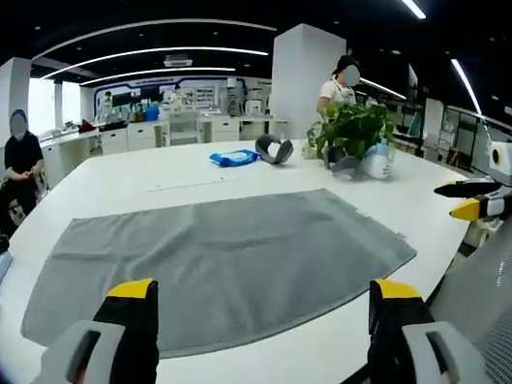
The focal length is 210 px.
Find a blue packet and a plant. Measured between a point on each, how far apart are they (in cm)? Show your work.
Blue packet: pixel (236, 158), depth ≈ 76.6 cm
Plant: pixel (352, 128), depth ≈ 71.1 cm
Difference across the image ≈ 45.6 cm
Depth difference = 76.6 - 71.1 = 5.5 cm
Distance = sqrt(difference across the image^2 + depth difference^2) = sqrt(45.6^2 + 5.5^2) = 45.9 cm
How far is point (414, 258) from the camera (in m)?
0.311
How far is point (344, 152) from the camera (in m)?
0.767
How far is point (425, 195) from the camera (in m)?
0.611
